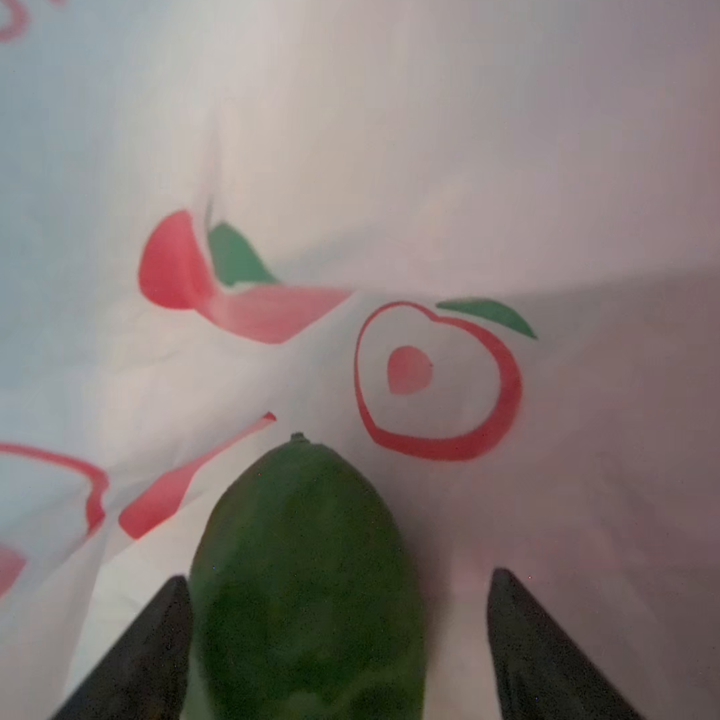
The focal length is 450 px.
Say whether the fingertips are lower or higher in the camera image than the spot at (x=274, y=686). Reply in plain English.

The fingertips are higher in the camera image.

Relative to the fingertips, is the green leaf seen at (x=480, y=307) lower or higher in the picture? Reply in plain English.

In the picture, the green leaf seen at (x=480, y=307) appears higher than the fingertips.

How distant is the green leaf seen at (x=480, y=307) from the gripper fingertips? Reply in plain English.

Something like 77mm.

